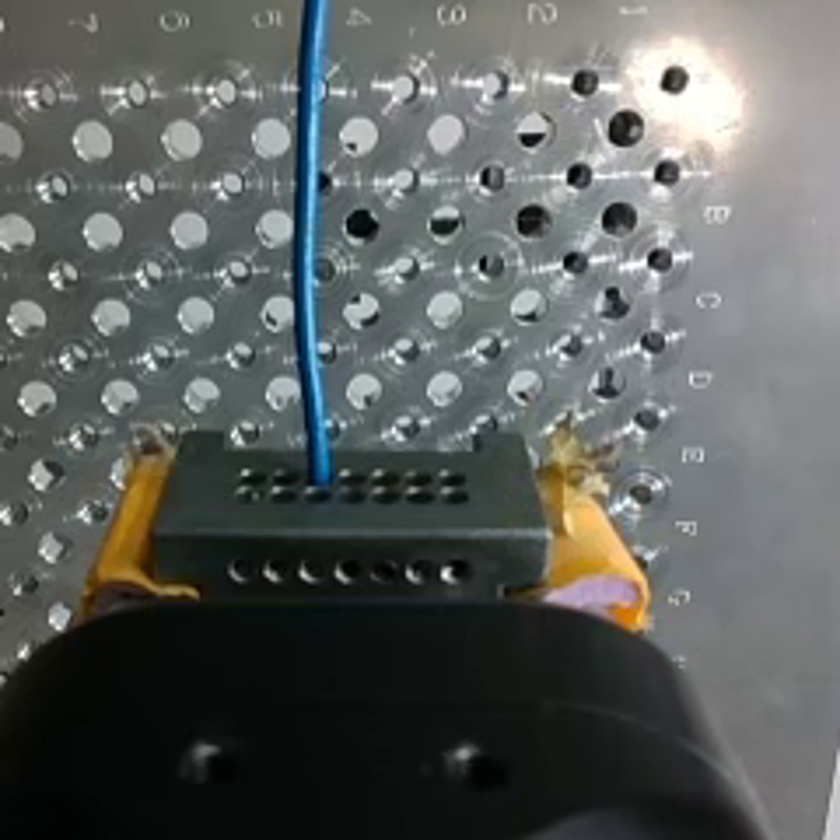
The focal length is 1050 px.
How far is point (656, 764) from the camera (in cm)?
7.5
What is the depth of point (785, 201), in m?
0.265
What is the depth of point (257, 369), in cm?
26.2
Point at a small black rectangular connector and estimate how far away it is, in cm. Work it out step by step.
Pixel: (425, 523)
Edges: (159, 514), (544, 518)
Size in the image = √((544 − 159)² + (518 − 514)²) = 385 px
Physical size ≈ 4.1 cm
Depth = focal length × physical size ÷ size in the image = 1050 × 4.1 ÷ 385 = 11.2 cm
